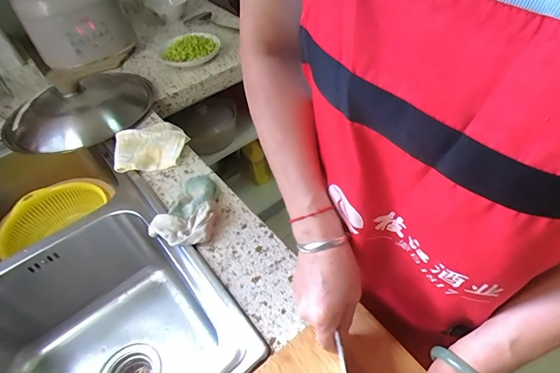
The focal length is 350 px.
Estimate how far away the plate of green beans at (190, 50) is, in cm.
99.7
